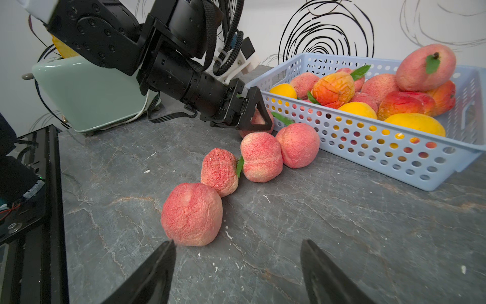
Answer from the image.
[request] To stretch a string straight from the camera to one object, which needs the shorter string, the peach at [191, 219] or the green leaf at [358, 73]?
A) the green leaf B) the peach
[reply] B
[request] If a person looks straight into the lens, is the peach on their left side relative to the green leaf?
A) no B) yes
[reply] A
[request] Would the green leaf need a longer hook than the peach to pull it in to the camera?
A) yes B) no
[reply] A
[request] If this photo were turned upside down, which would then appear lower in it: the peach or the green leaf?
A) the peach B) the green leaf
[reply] B
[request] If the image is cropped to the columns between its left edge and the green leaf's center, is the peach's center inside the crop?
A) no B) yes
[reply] B
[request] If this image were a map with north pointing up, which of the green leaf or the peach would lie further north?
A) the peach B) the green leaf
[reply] B
